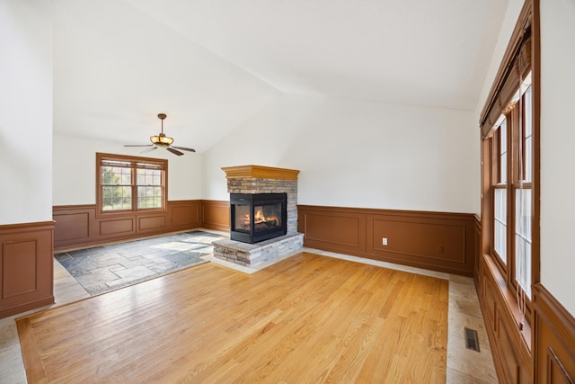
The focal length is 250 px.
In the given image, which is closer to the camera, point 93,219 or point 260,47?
point 260,47

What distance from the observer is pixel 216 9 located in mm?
2311

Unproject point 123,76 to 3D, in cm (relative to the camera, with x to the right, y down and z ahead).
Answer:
(-269, -188, 403)

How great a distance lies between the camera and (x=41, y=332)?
2.36m

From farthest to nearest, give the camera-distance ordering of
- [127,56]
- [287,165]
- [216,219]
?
[216,219], [287,165], [127,56]

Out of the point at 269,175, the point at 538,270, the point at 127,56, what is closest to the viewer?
the point at 538,270

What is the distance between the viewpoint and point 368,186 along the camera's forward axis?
183 inches

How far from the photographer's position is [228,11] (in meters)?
2.29

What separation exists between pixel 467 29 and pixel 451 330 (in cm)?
256

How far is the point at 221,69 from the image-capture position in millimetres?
4367

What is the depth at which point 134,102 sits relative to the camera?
4.73 metres

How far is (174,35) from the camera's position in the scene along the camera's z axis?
11.1 feet

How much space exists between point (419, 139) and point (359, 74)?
1.85m

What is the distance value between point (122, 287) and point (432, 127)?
5188mm

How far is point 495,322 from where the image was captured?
6.49 feet

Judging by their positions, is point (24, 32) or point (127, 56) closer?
point (24, 32)

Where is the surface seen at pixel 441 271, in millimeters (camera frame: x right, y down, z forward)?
(2483, 1274, 3965)

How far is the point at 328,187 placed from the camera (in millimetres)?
5172

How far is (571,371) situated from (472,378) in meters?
1.43

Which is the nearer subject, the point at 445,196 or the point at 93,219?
the point at 445,196

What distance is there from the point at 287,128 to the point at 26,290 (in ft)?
15.9

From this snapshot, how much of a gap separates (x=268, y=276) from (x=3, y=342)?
275cm

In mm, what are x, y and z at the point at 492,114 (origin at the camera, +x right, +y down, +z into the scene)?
(1750, -659, 2098)
